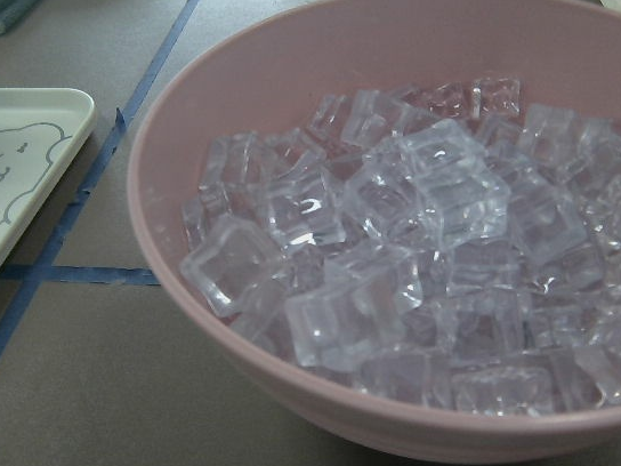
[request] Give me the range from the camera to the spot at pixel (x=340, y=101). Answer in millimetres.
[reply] About 240 millimeters
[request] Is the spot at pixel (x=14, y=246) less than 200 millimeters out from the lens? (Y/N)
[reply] N
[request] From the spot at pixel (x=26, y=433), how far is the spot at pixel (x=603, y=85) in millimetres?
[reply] About 271 millimeters
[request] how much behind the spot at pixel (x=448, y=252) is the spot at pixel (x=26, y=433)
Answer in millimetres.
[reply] About 37 millimeters
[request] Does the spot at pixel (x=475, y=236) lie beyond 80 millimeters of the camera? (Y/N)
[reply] Y
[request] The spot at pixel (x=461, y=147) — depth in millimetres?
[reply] About 191 millimeters
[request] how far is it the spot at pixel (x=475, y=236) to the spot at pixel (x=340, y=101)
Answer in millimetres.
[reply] About 99 millimeters
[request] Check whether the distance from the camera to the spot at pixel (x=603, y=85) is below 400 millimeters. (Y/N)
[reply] Y
